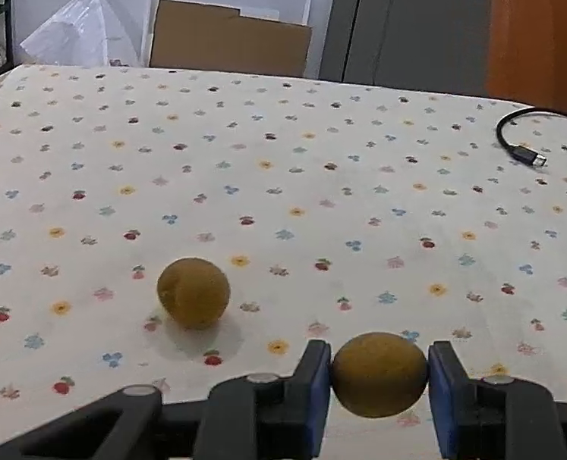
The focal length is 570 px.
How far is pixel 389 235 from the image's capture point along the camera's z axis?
275 millimetres

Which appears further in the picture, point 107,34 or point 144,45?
point 144,45

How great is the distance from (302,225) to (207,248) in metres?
0.049

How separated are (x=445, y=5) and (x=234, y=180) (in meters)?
1.418

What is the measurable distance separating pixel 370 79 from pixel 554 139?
50.63 inches

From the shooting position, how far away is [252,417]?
8.9 centimetres

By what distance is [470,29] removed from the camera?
59.75 inches

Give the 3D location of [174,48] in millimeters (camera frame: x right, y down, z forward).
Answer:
(-323, -508, 1532)

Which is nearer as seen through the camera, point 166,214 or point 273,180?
point 166,214

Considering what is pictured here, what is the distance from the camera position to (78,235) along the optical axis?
0.252 meters

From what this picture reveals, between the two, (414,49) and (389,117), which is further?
(414,49)

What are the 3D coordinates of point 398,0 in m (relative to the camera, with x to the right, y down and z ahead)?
(0.311, -0.655, 1.486)

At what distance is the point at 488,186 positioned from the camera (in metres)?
0.327

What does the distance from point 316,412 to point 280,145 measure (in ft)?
0.804

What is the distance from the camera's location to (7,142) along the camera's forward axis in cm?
31.0

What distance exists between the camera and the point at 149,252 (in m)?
0.247

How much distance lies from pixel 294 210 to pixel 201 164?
2.50 inches

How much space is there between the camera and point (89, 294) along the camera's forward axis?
222 millimetres

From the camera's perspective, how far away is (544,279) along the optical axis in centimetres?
25.8

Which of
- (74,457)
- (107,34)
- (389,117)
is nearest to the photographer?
(74,457)

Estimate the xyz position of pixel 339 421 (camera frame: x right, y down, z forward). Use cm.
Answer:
(1.8, 6.6, 18.7)

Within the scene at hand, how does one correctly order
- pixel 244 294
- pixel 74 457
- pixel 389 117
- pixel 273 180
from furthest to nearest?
pixel 389 117
pixel 273 180
pixel 244 294
pixel 74 457

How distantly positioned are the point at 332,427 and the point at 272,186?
149mm
